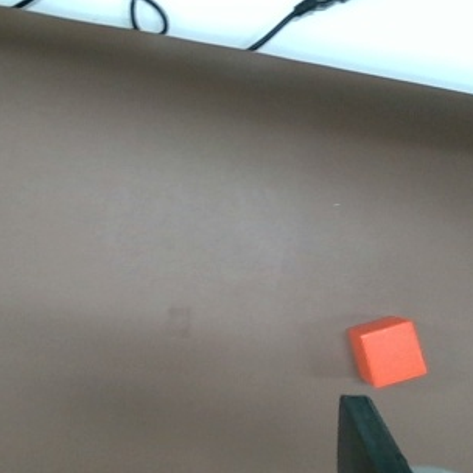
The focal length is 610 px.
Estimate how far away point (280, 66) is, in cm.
62.4
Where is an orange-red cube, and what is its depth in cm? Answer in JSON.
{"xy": [385, 344], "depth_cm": 53.6}
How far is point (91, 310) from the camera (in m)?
0.59
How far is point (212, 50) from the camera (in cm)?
62.4
